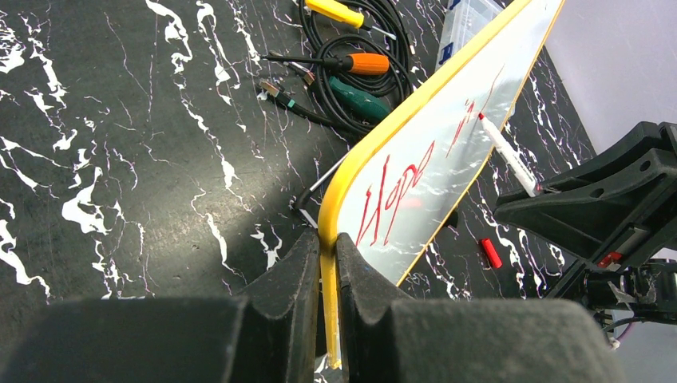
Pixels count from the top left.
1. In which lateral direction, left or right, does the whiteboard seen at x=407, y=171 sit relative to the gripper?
right
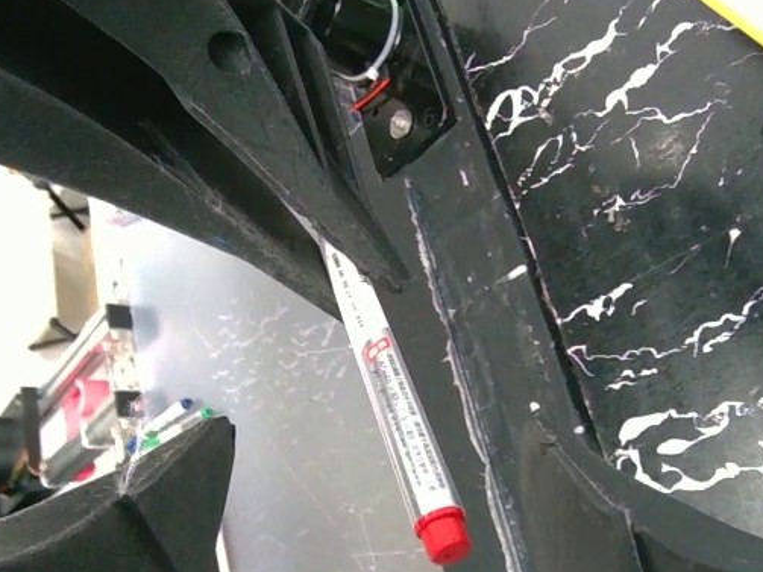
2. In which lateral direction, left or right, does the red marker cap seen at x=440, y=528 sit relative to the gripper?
right
